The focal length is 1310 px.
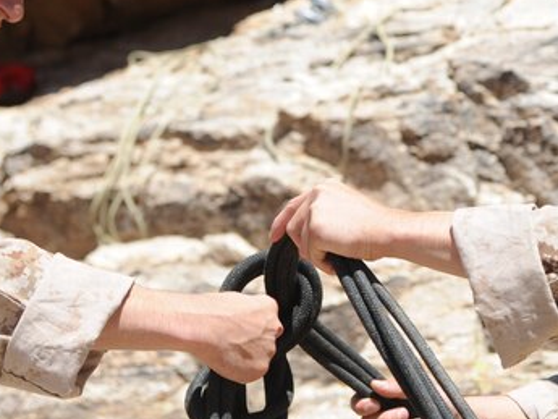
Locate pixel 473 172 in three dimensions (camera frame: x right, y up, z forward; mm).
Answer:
(663, 126, 4465)

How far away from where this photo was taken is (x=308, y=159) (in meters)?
4.82

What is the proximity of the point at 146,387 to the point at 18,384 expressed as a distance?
2.40m

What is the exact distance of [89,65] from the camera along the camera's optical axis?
6371mm

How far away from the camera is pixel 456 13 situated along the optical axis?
16.3 feet

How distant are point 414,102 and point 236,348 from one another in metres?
2.55

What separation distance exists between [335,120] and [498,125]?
2.05ft

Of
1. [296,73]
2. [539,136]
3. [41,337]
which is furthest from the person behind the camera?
[296,73]

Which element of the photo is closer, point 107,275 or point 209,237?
point 107,275

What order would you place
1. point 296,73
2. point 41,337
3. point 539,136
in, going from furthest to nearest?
point 296,73 > point 539,136 > point 41,337

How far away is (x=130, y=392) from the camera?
4.48 m

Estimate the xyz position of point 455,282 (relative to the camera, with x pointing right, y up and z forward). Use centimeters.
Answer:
(58, -24, 433)

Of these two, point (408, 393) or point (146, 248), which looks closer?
point (408, 393)

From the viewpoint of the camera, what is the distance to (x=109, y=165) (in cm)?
522

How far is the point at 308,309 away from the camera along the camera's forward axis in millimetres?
2352

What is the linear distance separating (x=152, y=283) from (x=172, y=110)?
88 centimetres

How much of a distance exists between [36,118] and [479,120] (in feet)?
6.91

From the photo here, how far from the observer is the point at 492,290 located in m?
2.08

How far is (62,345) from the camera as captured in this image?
2.07 metres

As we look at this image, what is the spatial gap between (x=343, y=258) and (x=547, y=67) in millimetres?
2329

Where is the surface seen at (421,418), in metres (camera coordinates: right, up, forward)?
(0.25, -0.36, 2.31)

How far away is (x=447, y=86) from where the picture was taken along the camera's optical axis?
182 inches

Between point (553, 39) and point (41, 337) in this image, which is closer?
point (41, 337)
